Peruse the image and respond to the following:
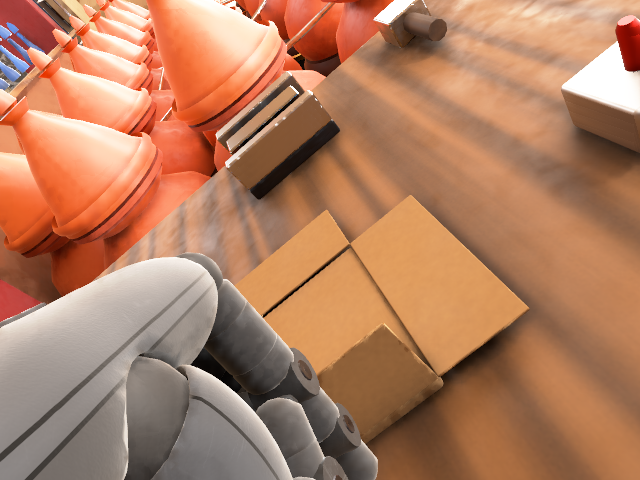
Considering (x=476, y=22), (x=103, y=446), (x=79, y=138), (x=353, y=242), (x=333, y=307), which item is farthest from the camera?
(x=79, y=138)

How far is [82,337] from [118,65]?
287.3 cm

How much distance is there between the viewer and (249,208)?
53.0cm

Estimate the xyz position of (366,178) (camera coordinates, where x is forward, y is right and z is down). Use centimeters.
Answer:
(42.9, 4.2, -5.6)

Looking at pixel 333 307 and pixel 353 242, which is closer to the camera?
pixel 333 307

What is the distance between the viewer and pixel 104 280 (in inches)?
4.00

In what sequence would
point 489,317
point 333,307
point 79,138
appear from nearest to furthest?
point 489,317, point 333,307, point 79,138

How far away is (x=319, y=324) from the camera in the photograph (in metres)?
0.334

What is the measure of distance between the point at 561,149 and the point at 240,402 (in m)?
0.298

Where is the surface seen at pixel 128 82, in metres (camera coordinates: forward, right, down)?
(2.537, -1.033, -0.849)

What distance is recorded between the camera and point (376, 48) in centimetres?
59.2

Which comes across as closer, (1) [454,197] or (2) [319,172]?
(1) [454,197]

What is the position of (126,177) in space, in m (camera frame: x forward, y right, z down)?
(1.415, -0.582, -0.188)

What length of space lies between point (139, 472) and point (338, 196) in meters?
0.374

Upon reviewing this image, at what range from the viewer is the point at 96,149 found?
56.01 inches

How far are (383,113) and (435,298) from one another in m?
0.258

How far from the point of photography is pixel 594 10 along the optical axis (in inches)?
15.05

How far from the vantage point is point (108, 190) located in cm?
139.5

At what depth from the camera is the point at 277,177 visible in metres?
0.518

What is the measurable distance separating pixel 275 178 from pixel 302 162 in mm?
35

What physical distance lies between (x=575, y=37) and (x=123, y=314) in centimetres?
41.4

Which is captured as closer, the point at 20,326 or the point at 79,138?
the point at 20,326

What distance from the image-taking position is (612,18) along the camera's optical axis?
36.3cm
